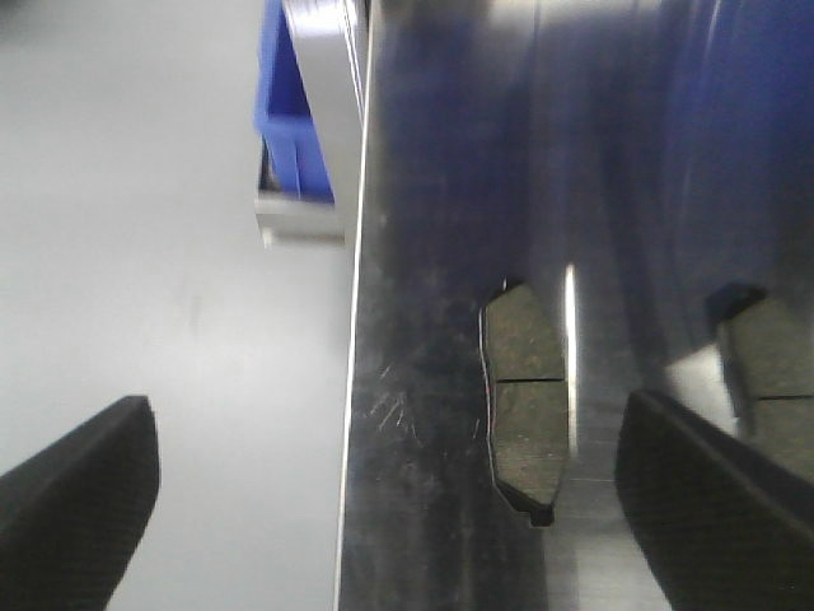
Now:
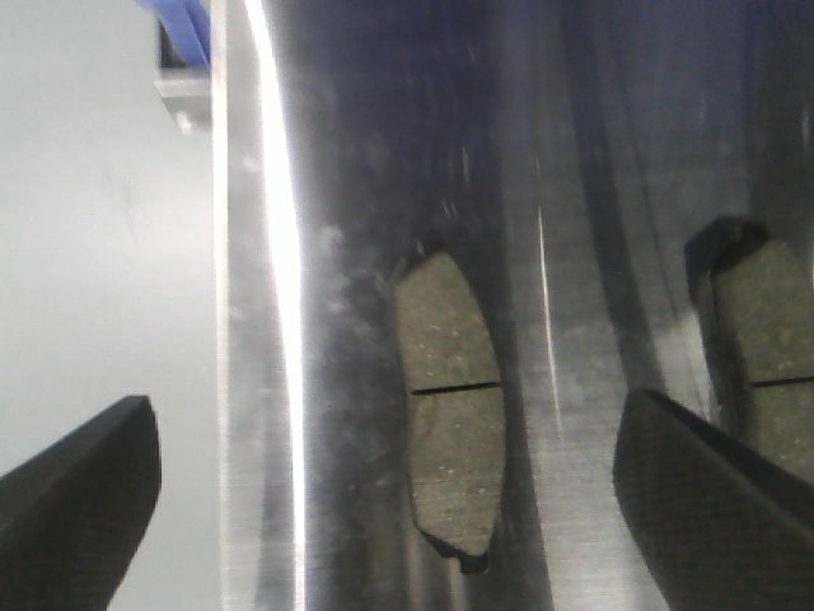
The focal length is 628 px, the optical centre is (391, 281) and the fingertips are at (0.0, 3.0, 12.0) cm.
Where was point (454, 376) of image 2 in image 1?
[530, 370]
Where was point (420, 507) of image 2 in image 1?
[503, 464]
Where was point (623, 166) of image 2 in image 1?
[653, 243]
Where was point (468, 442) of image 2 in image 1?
[540, 419]
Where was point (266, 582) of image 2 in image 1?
[375, 520]
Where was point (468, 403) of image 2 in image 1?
[540, 391]
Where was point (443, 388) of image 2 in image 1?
[522, 379]
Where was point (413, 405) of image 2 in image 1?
[499, 389]
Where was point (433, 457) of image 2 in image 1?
[513, 428]
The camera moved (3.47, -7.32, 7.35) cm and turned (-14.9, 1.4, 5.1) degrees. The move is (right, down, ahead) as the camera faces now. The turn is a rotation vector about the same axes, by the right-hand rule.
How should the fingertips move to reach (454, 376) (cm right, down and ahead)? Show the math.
Match in image 1: (530, 370)
Lens distortion: small
Without the rotation = (530, 370) rotated by (14.9, -1.4, -5.1) degrees = (514, 194)
Disparity in y = 194 - 376 = -182 px
Pixels from centre = 194 - 281 = -87 px
Depth = (focal length · move down - pixels from centre · move ahead) / disparity = (628 · (-7.32) - (-87) · 7.35) / (-182) = (-4596.96 - (-639.45)) / (-182) = -3957.51 / (-182) = 21.7 cm
Right of the camera = (x - centre x) · depth / focal length = (454 - 391) · 21.7 / 628 = 2.2 cm
Down from the camera = (y - centre y) · depth / focal length = (376 - 281) · 21.7 / 628 = 3.3 cm
From the fingertips = (right, down, depth) - fingertips = (2.2, 3.3, 21.7) - (0.0, 3.0, 12.0) = (2.2, 0.3, 9.7) cm
Is that point where the fingertips would close? no
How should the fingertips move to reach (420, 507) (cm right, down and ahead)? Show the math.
Match in image 1: (503, 464)
Lens distortion: small
Without the rotation = (503, 464) rotated by (14.9, -1.4, -5.1) degrees = (491, 286)
Disparity in y = 286 - 507 = -221 px
Pixels from centre = 286 - 281 = 5 px
Depth = (focal length · move down - pixels from centre · move ahead) / disparity = (628 · (-7.32) - 5 · 7.35) / (-221) = (-4596.96 - 36.75) / (-221) = -4633.71 / (-221) = 21.0 cm
Right of the camera = (x - centre x) · depth / focal length = (420 - 391) · 21.0 / 628 = 1.0 cm
Down from the camera = (y - centre y) · depth / focal length = (507 - 281) · 21.0 / 628 = 7.6 cm
From the fingertips = (right, down, depth) - fingertips = (1.0, 7.6, 21.0) - (0.0, 3.0, 12.0) = (1.0, 4.6, 9.0) cm
Is that point where the fingertips would close? no
